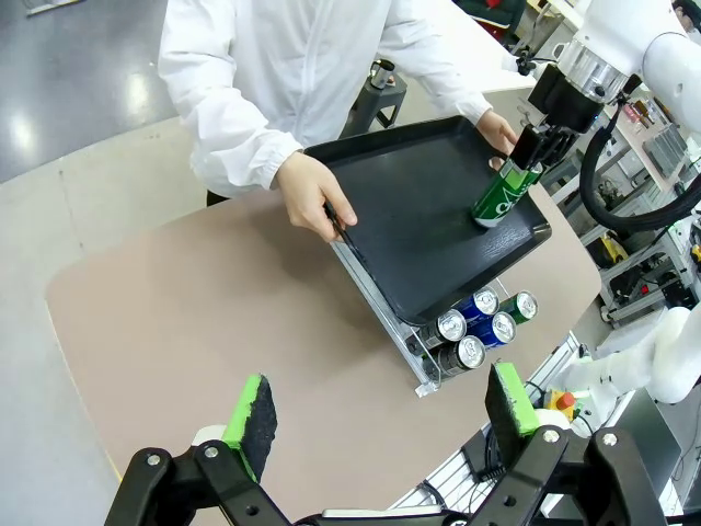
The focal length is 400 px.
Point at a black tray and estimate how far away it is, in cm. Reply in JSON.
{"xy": [417, 219], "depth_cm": 59.6}
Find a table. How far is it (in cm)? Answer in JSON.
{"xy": [197, 317], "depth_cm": 58.8}
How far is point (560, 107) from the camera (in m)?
0.408
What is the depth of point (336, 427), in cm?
59.0
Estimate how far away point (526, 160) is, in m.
0.461
